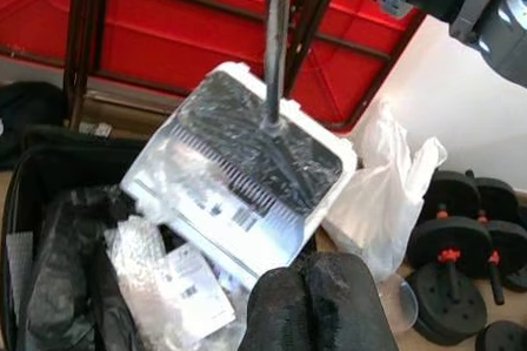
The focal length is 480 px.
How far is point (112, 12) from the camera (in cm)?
87.0
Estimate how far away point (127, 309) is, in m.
0.682
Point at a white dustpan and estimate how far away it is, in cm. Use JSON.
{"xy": [239, 173], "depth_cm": 65.6}
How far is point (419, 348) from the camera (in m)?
1.092
